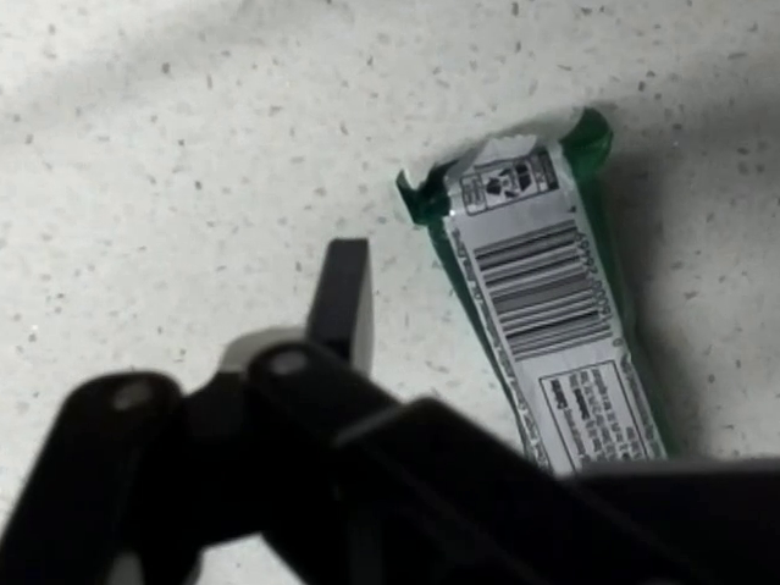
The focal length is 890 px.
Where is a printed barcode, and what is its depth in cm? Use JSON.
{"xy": [547, 296], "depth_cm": 21.1}
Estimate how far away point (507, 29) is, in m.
0.21
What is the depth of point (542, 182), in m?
0.21
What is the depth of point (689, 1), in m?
0.21
